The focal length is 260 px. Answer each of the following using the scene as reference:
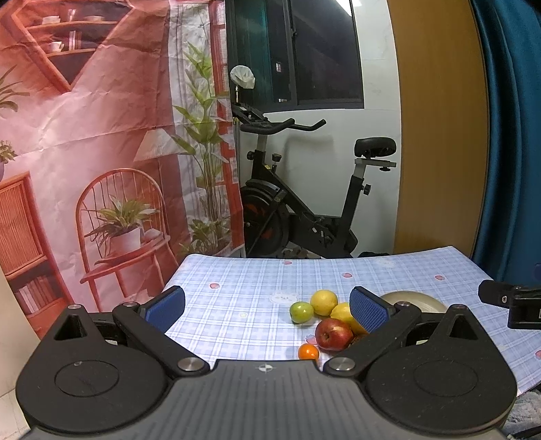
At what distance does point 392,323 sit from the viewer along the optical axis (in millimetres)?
79

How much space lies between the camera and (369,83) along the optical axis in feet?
4.08

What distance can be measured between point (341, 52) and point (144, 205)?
147.6cm

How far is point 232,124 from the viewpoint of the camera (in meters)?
1.34

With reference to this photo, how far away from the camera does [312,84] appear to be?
1.56m

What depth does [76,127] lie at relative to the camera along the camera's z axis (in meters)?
0.66

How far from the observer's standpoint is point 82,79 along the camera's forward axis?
619mm

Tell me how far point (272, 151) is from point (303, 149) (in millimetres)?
232

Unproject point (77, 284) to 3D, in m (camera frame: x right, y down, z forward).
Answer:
(-0.721, 0.239, 0.735)

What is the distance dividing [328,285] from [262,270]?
196 millimetres

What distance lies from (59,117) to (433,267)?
1.29 metres

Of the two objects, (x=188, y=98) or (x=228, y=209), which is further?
(x=228, y=209)

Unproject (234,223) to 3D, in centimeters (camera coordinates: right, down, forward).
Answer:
(-20.9, 2.0, 147.7)

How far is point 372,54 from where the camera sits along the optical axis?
116.6 centimetres

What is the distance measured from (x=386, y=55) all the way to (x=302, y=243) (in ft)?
4.09

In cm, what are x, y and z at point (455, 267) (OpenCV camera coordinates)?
(56.0, 14.0, 61.4)

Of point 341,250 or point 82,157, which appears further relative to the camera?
point 341,250

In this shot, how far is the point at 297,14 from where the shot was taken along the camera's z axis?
1409mm

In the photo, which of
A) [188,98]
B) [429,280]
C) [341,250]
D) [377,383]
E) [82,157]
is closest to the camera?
[377,383]

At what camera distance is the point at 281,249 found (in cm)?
160.6

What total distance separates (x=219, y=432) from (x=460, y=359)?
65 mm

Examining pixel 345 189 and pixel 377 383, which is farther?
pixel 345 189

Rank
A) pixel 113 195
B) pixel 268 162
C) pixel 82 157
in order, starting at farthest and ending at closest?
pixel 268 162, pixel 113 195, pixel 82 157
